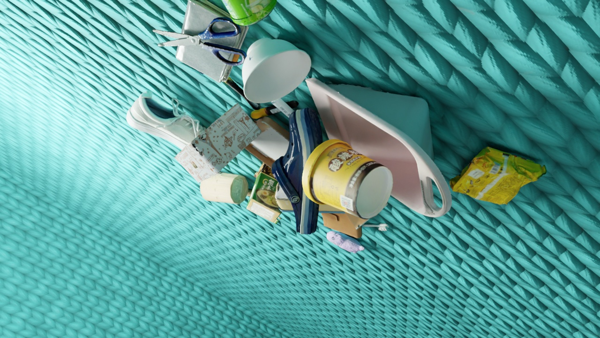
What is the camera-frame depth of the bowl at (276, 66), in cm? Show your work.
Opposite edges: (241, 68), (310, 68)
True size across the line of sight ≈ 11.0 cm
Apparent size = 310 - 241 = 69 px
Focal length ≈ 430 px
Depth = focal length * true size / apparent size = 430 * 11.0 / 69 = 68.6 cm
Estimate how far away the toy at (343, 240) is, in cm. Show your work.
Opposite edges: (326, 234), (363, 250)
True size across the line of sight ≈ 11.2 cm
Apparent size = sqrt((363 - 326)^2 + (250 - 234)^2) = 40 px
Depth = focal length * true size / apparent size = 430 * 11.2 / 40 = 120.4 cm
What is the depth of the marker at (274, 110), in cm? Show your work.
Opposite edges: (250, 116), (297, 102)
True size across the line of sight ≈ 9.6 cm
Apparent size = sqrt((297 - 250)^2 + (116 - 102)^2) = 49 px
Depth = focal length * true size / apparent size = 430 * 9.6 / 49 = 84.2 cm
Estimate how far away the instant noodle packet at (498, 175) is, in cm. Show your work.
Opposite edges: (450, 184), (546, 170)
True size across the line of sight ≈ 16.2 cm
Apparent size = sqrt((546 - 450)^2 + (184 - 170)^2) = 97 px
Depth = focal length * true size / apparent size = 430 * 16.2 / 97 = 71.8 cm
